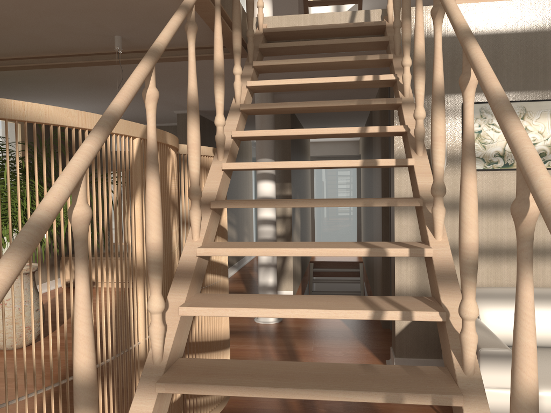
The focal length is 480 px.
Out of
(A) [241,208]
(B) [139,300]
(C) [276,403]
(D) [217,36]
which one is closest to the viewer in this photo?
(B) [139,300]

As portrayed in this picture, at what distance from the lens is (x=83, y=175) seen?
105 centimetres

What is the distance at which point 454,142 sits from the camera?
3.45 meters

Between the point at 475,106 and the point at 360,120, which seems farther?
the point at 360,120

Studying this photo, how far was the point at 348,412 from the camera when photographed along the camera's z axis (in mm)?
2970

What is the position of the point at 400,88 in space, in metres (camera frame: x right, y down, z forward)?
(0.69, -0.65, 2.65)

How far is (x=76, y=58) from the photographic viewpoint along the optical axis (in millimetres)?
3758

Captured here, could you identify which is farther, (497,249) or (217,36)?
(497,249)

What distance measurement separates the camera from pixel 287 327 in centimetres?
481

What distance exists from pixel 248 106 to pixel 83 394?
6.02 ft

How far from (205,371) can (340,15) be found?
2.90 meters

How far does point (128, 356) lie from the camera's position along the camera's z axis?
1629 mm

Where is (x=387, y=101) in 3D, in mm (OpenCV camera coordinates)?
(582, -548, 2488)

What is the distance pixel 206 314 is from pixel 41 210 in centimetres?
78

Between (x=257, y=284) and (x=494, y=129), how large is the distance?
4373mm

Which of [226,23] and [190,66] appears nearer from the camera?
[190,66]

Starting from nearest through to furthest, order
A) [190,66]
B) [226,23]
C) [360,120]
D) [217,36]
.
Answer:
1. [190,66]
2. [217,36]
3. [226,23]
4. [360,120]

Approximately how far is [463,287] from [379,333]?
3.39m

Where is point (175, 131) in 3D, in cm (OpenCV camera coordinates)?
(-151, -113, 718)

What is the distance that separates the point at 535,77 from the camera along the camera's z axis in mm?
3360

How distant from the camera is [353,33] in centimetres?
344

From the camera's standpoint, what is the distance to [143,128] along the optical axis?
172 cm

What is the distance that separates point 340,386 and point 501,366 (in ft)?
4.77
